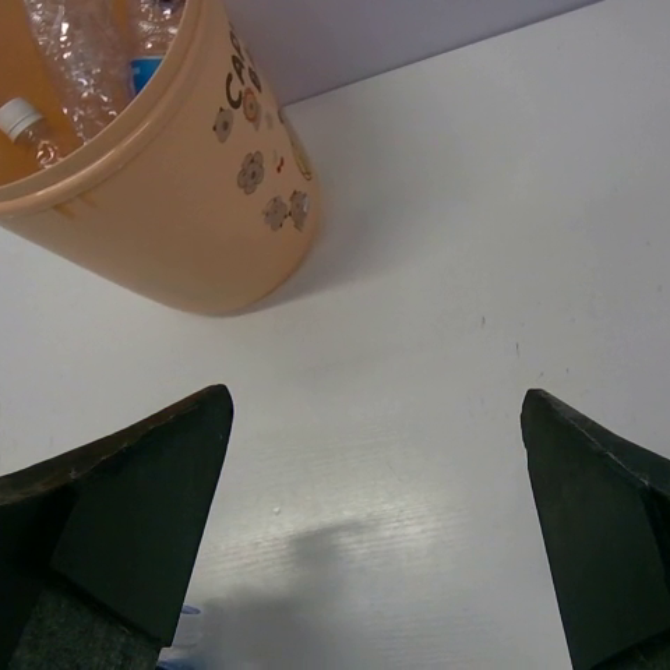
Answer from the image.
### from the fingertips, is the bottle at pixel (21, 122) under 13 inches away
no

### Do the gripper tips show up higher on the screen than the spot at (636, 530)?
Yes.

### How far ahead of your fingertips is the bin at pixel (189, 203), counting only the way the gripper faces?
Approximately 21.7 centimeters.

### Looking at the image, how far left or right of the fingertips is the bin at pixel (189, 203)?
Around 13.3 centimeters left.

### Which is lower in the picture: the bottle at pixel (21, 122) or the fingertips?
The fingertips are lower in the picture.

